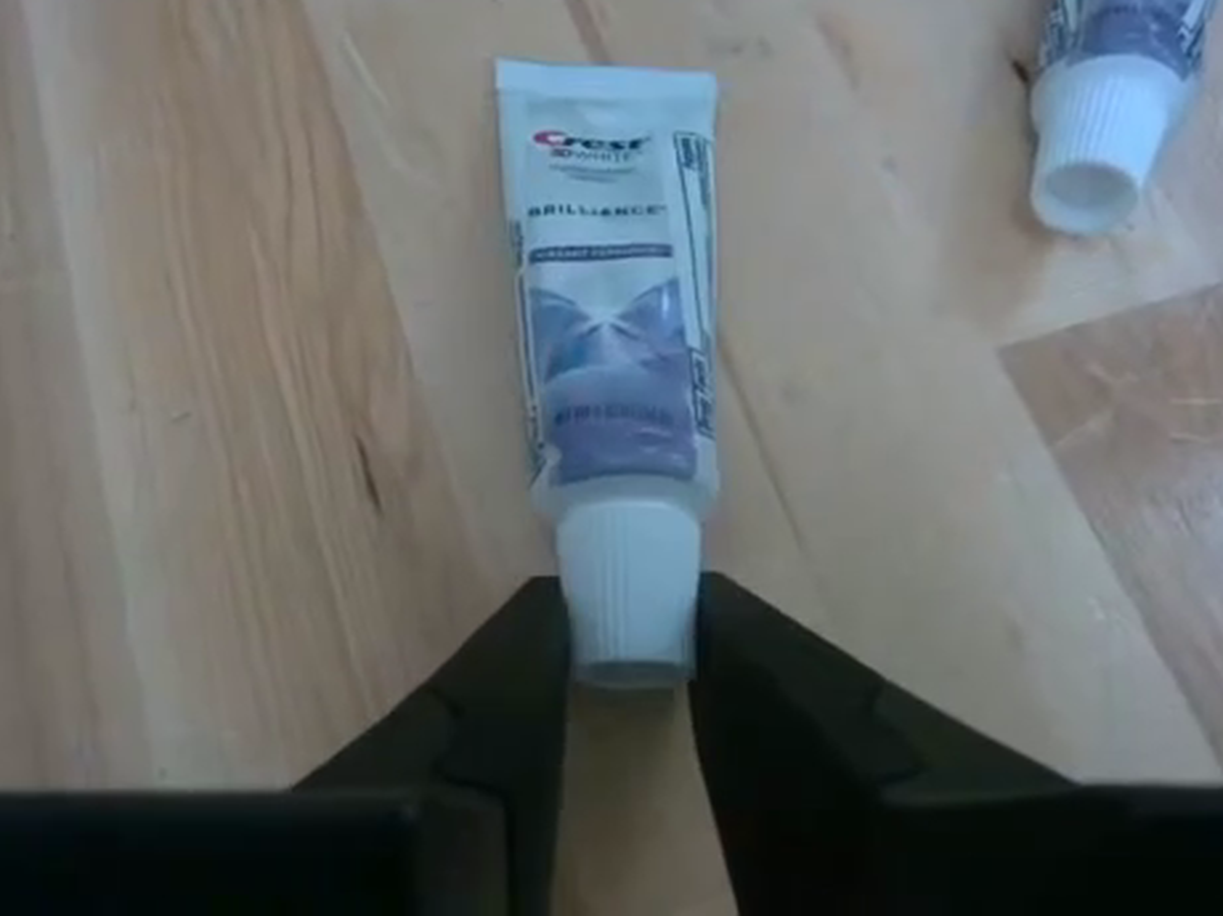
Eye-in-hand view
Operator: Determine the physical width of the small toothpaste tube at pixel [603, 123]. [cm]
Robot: Close to 2.4 cm.
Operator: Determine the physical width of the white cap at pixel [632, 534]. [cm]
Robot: Close to 1.5 cm.
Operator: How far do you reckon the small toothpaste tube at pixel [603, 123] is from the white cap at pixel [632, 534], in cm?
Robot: Approximately 6.3 cm.
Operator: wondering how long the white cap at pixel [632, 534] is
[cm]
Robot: It's about 2.1 cm long.
